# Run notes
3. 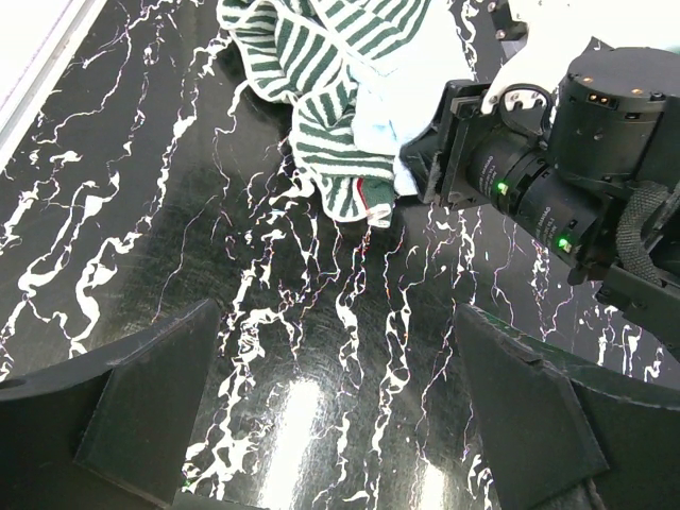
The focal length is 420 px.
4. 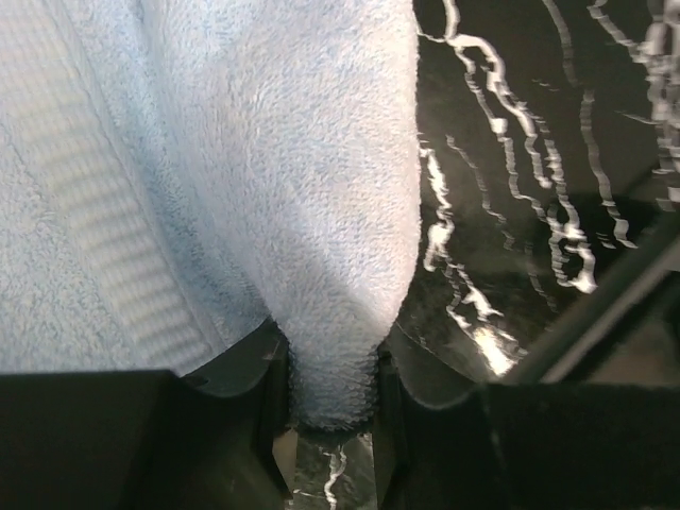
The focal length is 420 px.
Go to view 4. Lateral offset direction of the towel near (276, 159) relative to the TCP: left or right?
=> Looks like left.
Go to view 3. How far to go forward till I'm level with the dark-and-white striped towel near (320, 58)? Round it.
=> About 32 cm along the axis.
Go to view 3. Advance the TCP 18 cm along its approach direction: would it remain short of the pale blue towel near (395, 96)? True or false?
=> true
